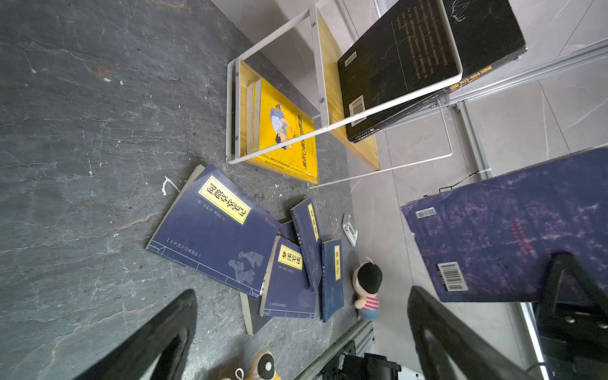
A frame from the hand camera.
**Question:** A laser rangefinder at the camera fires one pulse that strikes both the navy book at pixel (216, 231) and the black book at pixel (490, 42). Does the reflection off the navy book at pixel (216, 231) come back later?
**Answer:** Yes.

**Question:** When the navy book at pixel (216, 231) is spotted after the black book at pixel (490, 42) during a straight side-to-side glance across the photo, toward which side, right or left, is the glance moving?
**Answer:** Left.

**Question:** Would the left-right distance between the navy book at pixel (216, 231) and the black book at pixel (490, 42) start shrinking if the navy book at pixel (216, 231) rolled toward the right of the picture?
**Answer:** Yes.

